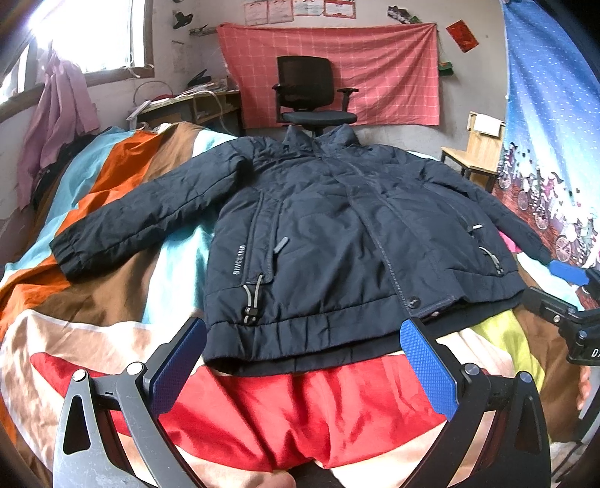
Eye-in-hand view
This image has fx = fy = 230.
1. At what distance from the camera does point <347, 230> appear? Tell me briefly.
The depth of point <347, 230> is 26.7cm.
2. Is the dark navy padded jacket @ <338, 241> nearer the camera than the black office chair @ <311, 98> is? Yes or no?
yes
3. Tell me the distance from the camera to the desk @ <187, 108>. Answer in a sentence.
The estimated depth of the desk @ <187, 108> from the camera is 78.4cm.
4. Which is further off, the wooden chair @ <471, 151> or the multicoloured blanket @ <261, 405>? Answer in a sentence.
Of the wooden chair @ <471, 151> and the multicoloured blanket @ <261, 405>, the one with the larger depth is the wooden chair.
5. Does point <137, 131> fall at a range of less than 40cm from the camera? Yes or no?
no
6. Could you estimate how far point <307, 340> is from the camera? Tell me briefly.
The camera is separated from point <307, 340> by 19.5cm.
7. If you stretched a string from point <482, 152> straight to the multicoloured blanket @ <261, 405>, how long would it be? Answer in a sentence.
The estimated distance from the multicoloured blanket @ <261, 405> to point <482, 152> is 171.5cm.
